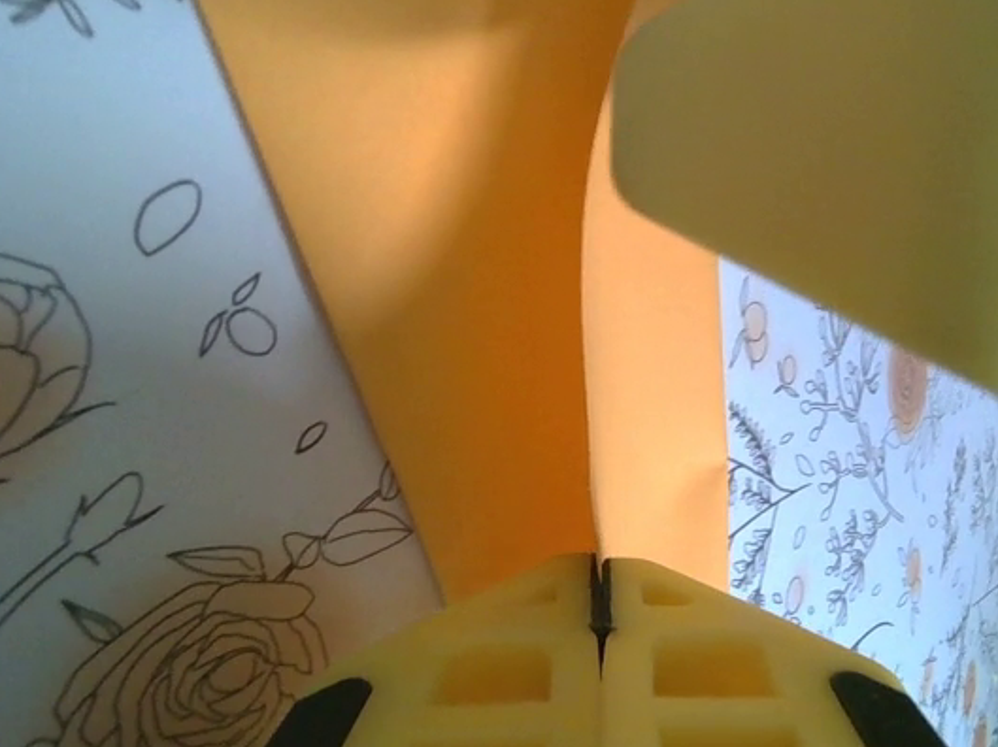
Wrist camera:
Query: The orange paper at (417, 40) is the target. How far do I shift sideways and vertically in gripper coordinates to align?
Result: Left: 22mm, then up: 64mm
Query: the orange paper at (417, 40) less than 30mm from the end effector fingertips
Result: Nope
